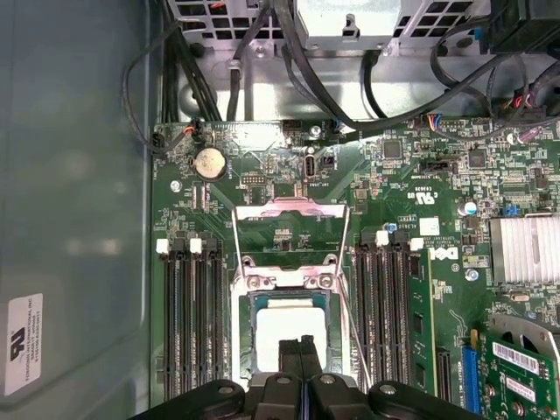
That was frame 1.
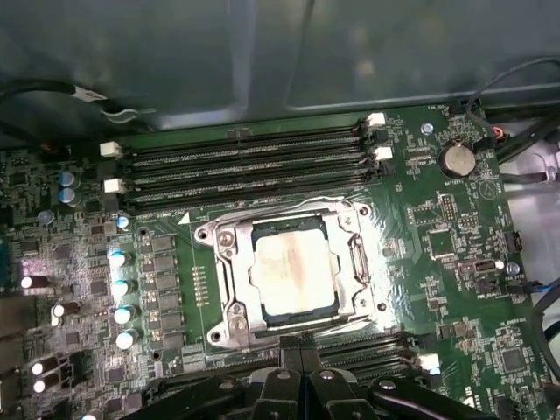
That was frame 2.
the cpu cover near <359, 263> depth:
19.6 centimeters.
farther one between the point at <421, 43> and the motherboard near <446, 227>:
The motherboard near <446, 227>.
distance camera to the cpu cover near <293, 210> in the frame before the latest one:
23.1 centimeters.
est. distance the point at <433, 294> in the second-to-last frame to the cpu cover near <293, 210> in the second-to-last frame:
10.7 centimeters.
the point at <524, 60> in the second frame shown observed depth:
18.9 centimeters.
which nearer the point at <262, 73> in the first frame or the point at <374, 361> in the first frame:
The point at <374, 361> in the first frame.
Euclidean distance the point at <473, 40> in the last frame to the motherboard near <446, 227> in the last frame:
10.3 centimeters.
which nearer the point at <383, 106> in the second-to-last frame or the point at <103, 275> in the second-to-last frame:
The point at <103, 275> in the second-to-last frame.
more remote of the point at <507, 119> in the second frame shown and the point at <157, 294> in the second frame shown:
The point at <507, 119> in the second frame shown.
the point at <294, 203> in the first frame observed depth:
23.1 centimeters.
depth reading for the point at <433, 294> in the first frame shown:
22.7 centimeters.
